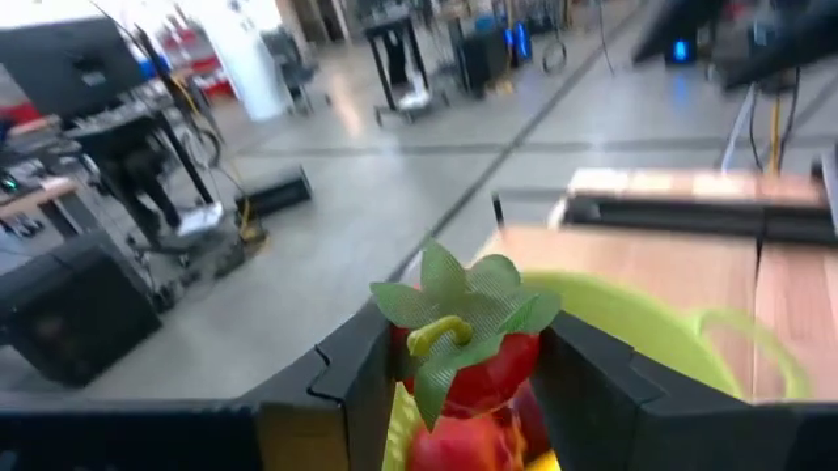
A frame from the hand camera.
After applying np.flipud to the image, which would appear lower, the leafy cap @ (457, 301) or the red strawberry @ (473, 373)? The leafy cap.
If y grows downward from the top of the photo, does the leafy cap @ (457, 301) have a bigger y than the red strawberry @ (473, 373)? No.
